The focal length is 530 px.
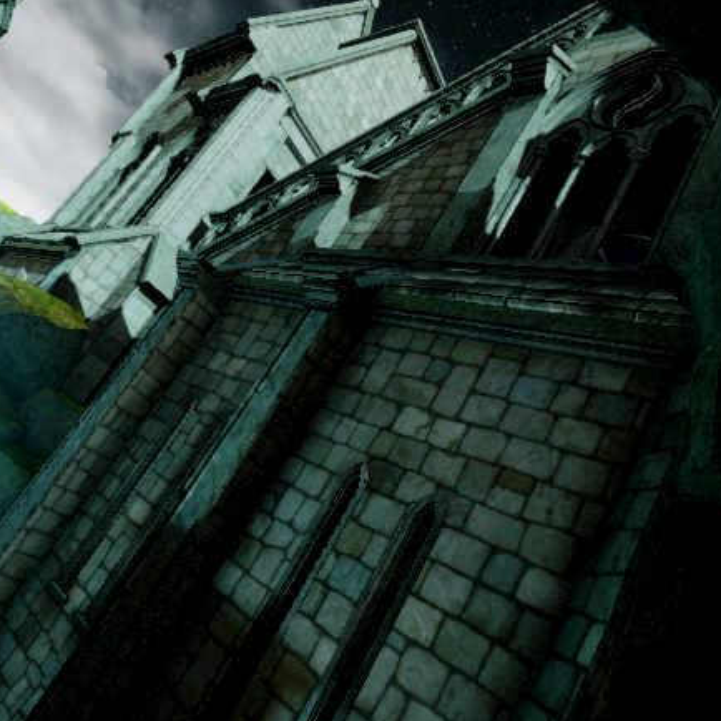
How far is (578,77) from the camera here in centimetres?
914

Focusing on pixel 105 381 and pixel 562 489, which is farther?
pixel 105 381

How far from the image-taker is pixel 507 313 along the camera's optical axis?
18.2 ft

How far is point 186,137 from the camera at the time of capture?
16.2 metres

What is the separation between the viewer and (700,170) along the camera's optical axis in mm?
6485

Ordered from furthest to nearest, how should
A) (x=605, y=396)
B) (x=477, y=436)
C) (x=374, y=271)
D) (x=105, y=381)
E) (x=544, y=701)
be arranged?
(x=105, y=381)
(x=374, y=271)
(x=477, y=436)
(x=605, y=396)
(x=544, y=701)

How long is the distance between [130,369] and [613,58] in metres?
9.14

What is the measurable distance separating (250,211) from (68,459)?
7.37 meters

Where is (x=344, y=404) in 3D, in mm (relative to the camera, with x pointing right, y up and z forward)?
(-190, -523, 6209)

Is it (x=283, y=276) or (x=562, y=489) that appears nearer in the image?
(x=562, y=489)

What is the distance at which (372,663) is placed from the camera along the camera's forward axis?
4.27 metres

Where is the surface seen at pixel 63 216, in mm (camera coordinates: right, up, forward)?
(-9751, 4684, 17768)

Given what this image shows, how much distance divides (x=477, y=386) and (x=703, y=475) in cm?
241

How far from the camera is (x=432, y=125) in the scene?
10.6m

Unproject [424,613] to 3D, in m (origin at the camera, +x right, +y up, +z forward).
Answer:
(0.53, -2.13, 4.33)

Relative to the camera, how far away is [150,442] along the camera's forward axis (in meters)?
7.70

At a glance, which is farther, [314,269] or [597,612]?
[314,269]

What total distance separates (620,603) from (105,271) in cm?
1219

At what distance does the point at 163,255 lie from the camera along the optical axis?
12.6 metres

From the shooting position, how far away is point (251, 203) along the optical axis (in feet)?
42.1

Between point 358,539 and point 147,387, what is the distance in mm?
4577

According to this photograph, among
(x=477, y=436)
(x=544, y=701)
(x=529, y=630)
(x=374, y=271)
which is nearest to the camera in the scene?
(x=544, y=701)

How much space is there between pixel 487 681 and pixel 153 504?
4.78 m
